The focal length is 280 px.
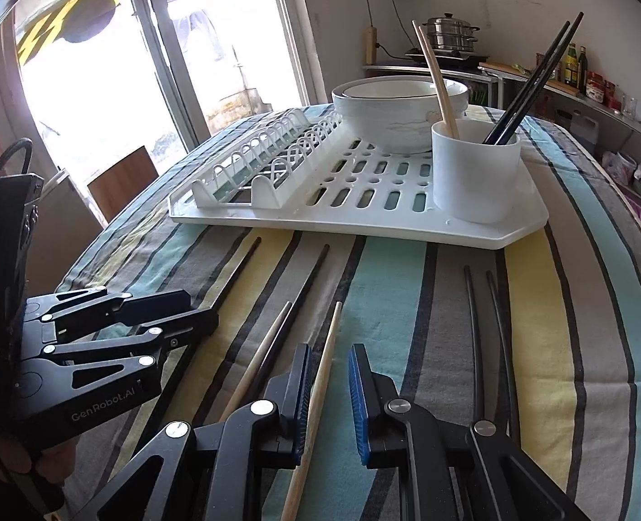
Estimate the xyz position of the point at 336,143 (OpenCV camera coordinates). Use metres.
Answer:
(0.019, -0.150, 0.338)

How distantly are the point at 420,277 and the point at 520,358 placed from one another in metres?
0.08

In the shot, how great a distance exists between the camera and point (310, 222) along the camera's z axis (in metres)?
0.21

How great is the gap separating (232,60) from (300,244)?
9.109ft

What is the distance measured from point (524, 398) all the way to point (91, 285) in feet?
1.35

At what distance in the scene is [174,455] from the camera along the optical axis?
51mm

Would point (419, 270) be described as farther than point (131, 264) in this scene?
No

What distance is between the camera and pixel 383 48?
1230mm

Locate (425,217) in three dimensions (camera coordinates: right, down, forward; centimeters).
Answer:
(7.6, -3.2, 19.4)

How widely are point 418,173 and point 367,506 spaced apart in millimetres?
264

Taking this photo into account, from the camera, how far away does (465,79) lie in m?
0.90

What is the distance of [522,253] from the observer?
16.5 cm

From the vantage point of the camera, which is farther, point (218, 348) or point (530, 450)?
point (218, 348)

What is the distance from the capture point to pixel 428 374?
12.5 centimetres

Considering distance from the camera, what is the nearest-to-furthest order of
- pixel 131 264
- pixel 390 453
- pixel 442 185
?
1. pixel 390 453
2. pixel 442 185
3. pixel 131 264

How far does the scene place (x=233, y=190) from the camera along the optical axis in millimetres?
291

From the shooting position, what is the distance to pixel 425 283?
0.17 metres
